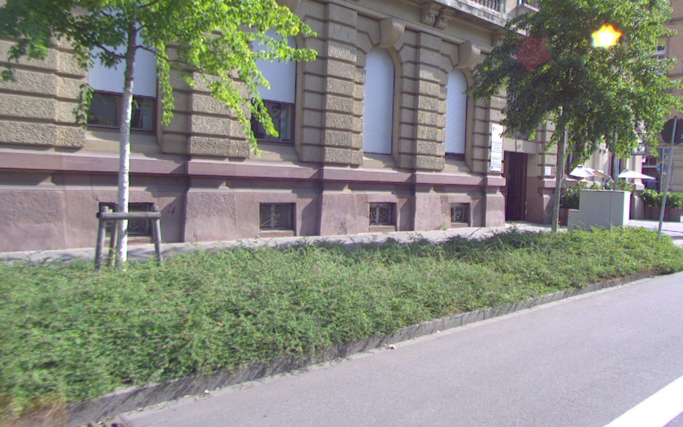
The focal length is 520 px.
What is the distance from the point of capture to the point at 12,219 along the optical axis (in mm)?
8538

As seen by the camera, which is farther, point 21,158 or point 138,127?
point 138,127

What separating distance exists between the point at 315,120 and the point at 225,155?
256 centimetres

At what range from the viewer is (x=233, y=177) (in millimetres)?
11347

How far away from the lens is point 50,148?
892 cm

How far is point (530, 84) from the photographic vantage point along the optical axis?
10963mm

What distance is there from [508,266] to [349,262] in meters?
2.58

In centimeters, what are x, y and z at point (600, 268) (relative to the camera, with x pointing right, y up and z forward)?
(441, -90, 886)

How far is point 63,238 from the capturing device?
8921 millimetres

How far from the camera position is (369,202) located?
44.9 ft

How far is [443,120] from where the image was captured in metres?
15.5

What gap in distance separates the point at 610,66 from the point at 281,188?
796 cm

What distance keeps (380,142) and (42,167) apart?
329 inches

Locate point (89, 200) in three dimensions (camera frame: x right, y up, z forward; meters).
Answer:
(-4.54, 0.23, 9.39)

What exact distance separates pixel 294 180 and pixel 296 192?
27cm

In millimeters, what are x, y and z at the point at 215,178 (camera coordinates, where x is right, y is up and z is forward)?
(-2628, 715, 10923)

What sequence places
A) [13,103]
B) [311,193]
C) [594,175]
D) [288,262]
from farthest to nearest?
1. [594,175]
2. [311,193]
3. [13,103]
4. [288,262]

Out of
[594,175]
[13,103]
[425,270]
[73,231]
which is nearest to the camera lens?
[425,270]

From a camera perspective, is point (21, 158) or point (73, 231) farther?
point (73, 231)

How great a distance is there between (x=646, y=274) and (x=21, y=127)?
11.1m

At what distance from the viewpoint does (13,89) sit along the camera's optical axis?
8497 mm

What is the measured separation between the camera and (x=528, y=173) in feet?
64.0

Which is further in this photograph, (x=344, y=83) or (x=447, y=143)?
(x=447, y=143)
